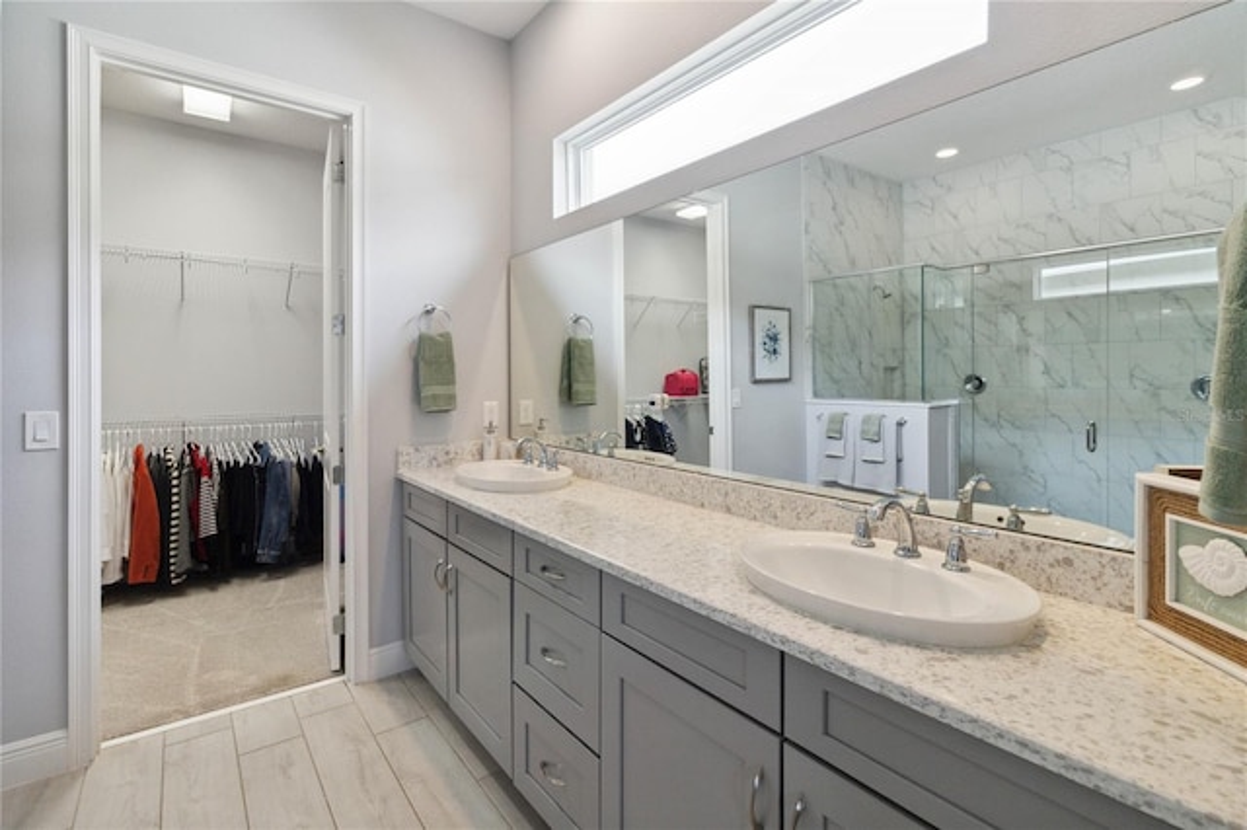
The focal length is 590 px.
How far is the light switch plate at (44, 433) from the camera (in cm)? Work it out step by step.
Edges: (41, 411), (41, 451)
True span ≈ 12.4 cm
Apparent span = 451 - 411 = 40 px
Distance = focal length × true span / apparent span = 590 × 12.4 / 40 = 182.9 cm
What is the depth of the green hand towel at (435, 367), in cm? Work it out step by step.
Edges: (433, 332), (436, 413)
True span ≈ 34.2 cm
Apparent span = √((436 - 433)² + (413 - 332)²) = 81 px
Distance = focal length × true span / apparent span = 590 × 34.2 / 81 = 249.1 cm
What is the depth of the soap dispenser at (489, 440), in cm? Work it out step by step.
Edges: (490, 420), (490, 460)
True span ≈ 18.4 cm
Apparent span = 460 - 420 = 40 px
Distance = focal length × true span / apparent span = 590 × 18.4 / 40 = 271.4 cm
